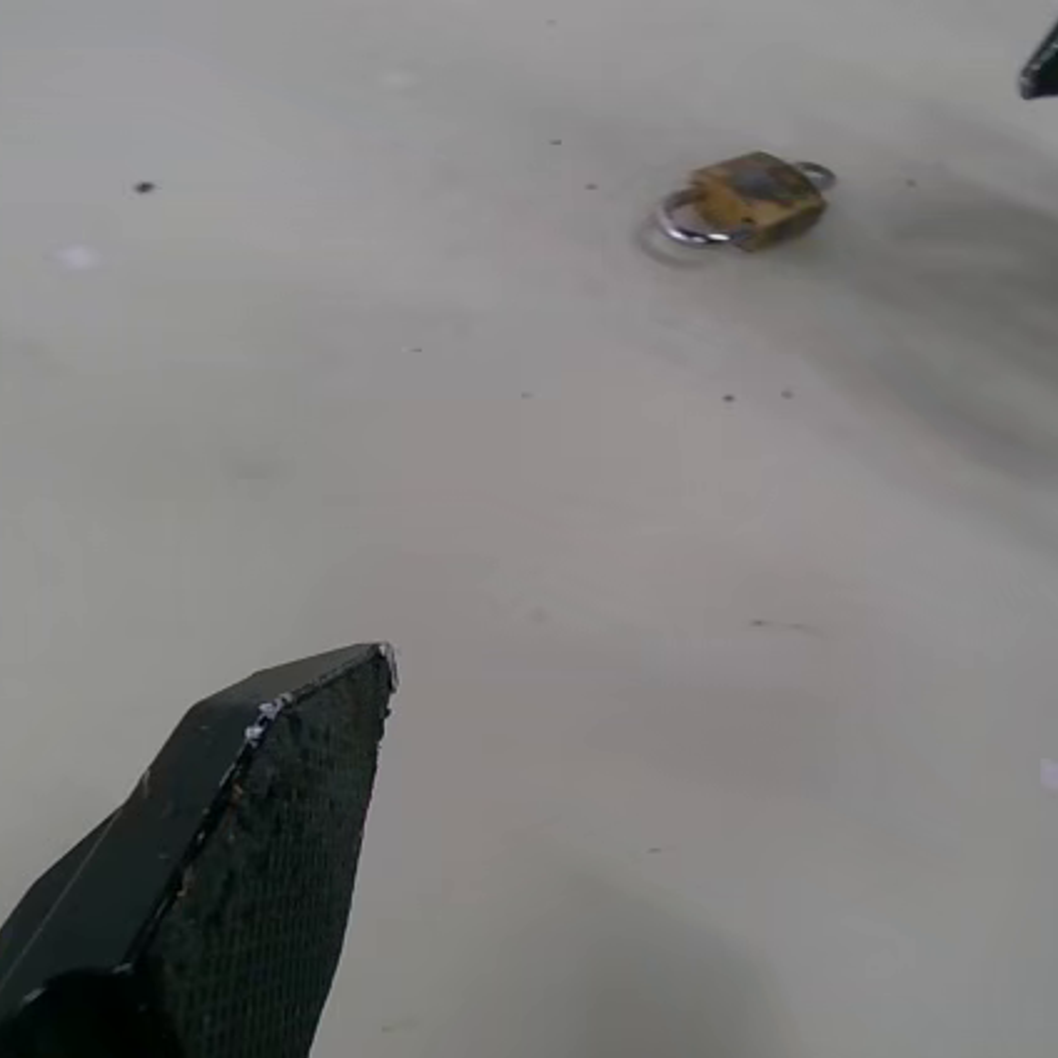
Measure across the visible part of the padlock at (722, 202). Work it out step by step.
Actual size ≈ 3.9 cm
Edges: (664, 202), (827, 202)
Size in the image = 827 - 664 = 163 px
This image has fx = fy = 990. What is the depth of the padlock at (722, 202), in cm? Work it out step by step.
Distance = focal length × actual size / size in the image = 990 × 3.9 / 163 = 23.7 cm
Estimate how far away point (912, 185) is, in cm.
23.7
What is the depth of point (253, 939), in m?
0.068
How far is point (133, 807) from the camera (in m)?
0.067
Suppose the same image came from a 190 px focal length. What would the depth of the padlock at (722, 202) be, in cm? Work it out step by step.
Distance = focal length × actual size / size in the image = 190 × 3.9 / 163 = 4.5 cm
